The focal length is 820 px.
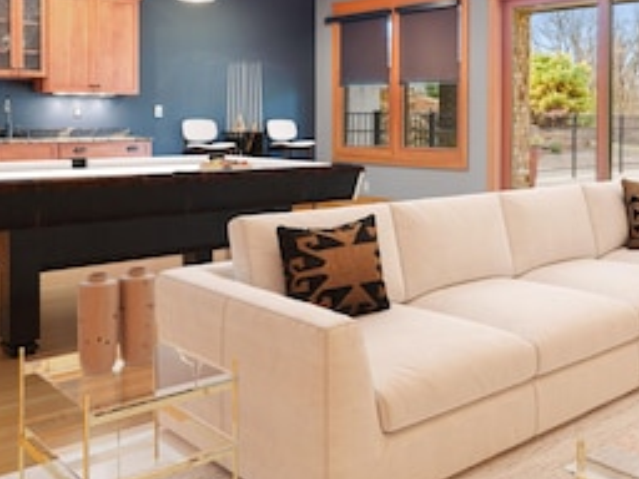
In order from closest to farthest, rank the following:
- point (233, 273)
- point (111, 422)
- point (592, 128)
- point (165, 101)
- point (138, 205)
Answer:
1. point (111, 422)
2. point (233, 273)
3. point (138, 205)
4. point (592, 128)
5. point (165, 101)

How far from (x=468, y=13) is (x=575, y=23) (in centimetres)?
114

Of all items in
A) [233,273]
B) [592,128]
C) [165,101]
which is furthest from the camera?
[165,101]

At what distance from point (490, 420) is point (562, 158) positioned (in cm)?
634

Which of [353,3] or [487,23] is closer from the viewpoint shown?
[487,23]

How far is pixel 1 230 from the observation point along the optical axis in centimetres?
411

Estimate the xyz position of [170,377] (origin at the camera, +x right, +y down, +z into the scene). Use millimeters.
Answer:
(-417, 395, 2413)

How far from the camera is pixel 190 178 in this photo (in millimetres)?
4694

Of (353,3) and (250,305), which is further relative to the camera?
(353,3)

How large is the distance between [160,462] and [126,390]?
459 mm

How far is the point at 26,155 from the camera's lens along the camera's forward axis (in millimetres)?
7852

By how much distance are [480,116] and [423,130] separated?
1047mm

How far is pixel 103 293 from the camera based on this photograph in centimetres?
251

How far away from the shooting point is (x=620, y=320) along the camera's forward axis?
315 centimetres

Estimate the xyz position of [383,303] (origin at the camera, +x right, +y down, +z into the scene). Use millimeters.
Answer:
(245, 235, 3053)

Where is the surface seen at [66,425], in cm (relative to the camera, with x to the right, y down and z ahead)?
(-67, 50, 230)

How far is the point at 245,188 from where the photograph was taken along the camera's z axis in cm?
499

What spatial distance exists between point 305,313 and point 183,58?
7605mm

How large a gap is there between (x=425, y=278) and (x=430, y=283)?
0.11 ft

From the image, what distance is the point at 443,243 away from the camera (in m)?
3.47

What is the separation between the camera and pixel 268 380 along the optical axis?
2.39m

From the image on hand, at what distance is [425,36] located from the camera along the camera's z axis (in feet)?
28.9

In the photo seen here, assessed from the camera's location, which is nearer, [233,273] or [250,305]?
[250,305]
